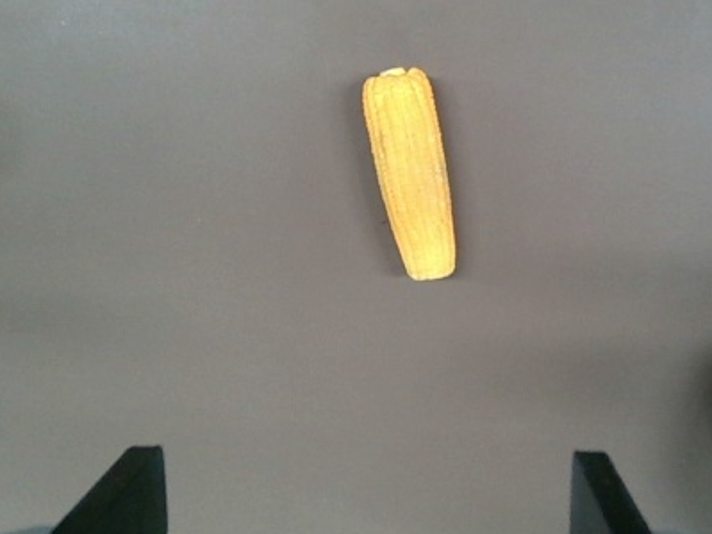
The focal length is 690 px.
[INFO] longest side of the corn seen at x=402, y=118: 0.15 metres
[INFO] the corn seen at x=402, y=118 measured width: 0.05 metres
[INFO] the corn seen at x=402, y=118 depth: 0.48 metres
